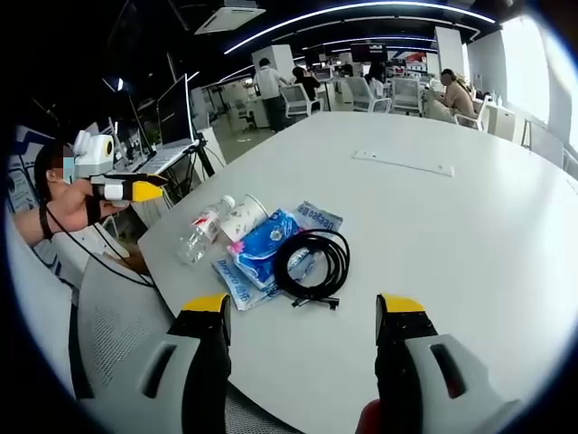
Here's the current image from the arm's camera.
Depth estimate for the spot at pixel column 319, row 337, please. Measure in centimetres. Roughly is fine. Tell me briefly. Depth: 19 centimeters.
Under 10 centimeters from the camera, the spot at pixel column 228, row 279? Reply YES or NO. NO
Guess how far the spot at pixel column 207, row 310 is from the lens. Measure in centimetres. Roughly is fine. Tell me briefly. Roughly 8 centimeters from the viewpoint.
Looking at this photo, what's the depth of the spot at pixel column 285, row 295? Measure in centimetres. Roughly is fine. Tell me briefly. I'd say 25 centimeters.
the depth at the spot at pixel column 204, row 290? Measure in centimetres. Roughly is fine. Tell me briefly. Around 28 centimeters.
which of the spot at pixel column 242, row 325 and the spot at pixel column 200, row 255 does the camera see from farther away
Tell me briefly. My answer is the spot at pixel column 200, row 255.
I'd like to know the distance between the spot at pixel column 204, row 290 and the spot at pixel column 285, row 295. Measure in centimetres. Roughly is fine. Tell me briefly. Roughly 15 centimeters.
Find the distance between the spot at pixel column 242, row 325 and the spot at pixel column 319, row 337. Measure in centimetres. Roughly is fine. Tell me briefly. Just about 11 centimeters.
